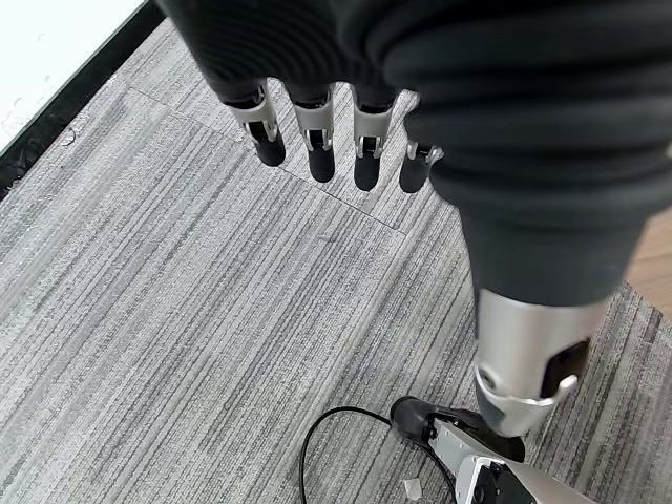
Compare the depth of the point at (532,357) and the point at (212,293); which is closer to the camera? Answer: The point at (532,357).
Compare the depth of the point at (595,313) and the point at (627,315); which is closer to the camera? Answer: The point at (595,313).
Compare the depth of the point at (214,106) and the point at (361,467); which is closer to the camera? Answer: The point at (361,467).
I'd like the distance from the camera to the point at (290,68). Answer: 7.8 cm.
